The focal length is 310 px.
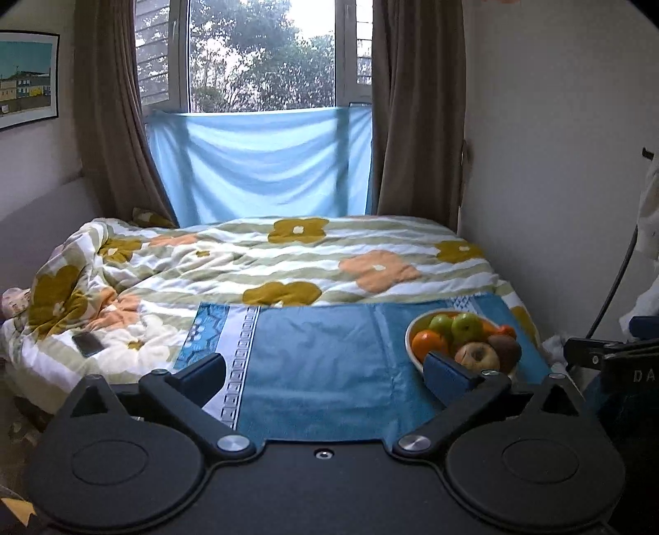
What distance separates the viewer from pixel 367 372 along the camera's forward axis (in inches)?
18.47

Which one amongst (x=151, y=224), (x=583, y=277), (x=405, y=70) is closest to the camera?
(x=583, y=277)

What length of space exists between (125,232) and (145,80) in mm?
941

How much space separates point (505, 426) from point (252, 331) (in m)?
0.528

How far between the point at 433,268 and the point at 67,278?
138.1 cm

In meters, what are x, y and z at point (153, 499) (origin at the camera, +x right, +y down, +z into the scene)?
(-0.031, 0.039, 0.039)

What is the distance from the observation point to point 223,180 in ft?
5.508

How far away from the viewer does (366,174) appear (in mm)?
1756

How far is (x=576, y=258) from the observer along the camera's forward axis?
2.631 feet

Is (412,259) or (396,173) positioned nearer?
(412,259)

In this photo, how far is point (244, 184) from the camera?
1.706 metres

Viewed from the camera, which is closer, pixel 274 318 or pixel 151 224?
pixel 274 318

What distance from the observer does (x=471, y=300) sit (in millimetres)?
626

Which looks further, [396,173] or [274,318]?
[396,173]

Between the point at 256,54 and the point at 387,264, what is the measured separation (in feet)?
4.532

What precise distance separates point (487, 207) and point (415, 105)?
0.643m

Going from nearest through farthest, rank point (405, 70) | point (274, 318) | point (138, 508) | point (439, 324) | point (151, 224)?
point (138, 508) < point (439, 324) < point (274, 318) < point (405, 70) < point (151, 224)

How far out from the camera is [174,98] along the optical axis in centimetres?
138.4

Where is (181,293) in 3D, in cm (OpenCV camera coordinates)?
(-51.8, 2.9, 102.4)

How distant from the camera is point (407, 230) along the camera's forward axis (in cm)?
141.7

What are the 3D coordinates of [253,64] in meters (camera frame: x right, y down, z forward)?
(-0.401, -1.238, 1.368)

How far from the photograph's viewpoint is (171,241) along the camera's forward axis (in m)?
1.284

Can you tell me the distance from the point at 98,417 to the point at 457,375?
11.8 centimetres
